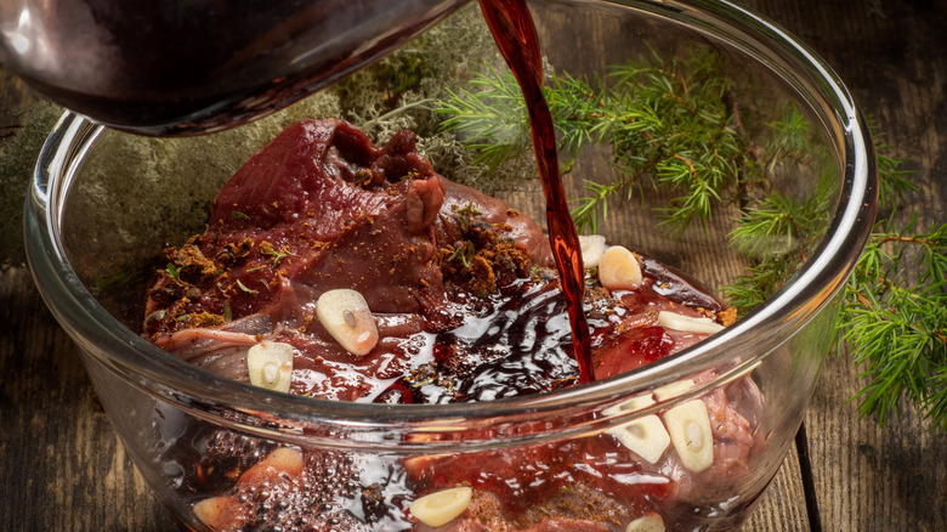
[request] Planning a pinch grasp on the green herb sprig at <628, 123>: how wide is it?
[reply] 6 centimetres
[request] Could you tell me the width of the sliced garlic at <691, 434>?
[reply] My estimate is 1 centimetre.
[request] Which sits in front relative to the camera, the sliced garlic at <691, 434> or the green herb sprig at <628, 123>?
[reply] The sliced garlic, by the look of it.
